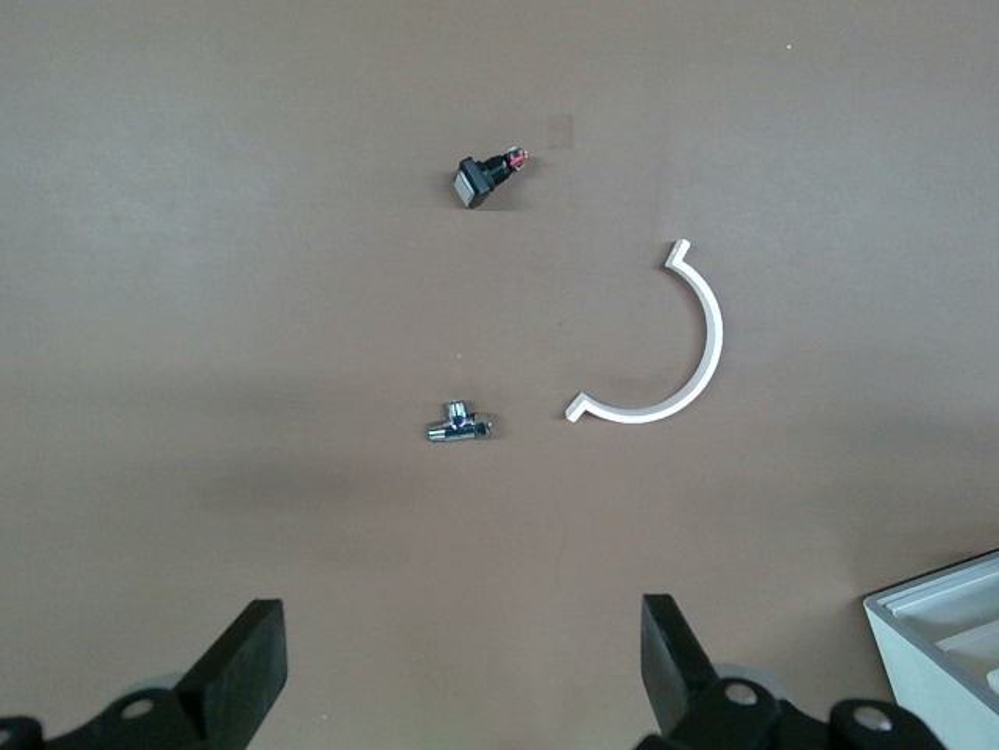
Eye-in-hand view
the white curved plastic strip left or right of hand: Right
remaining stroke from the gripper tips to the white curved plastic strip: 41cm
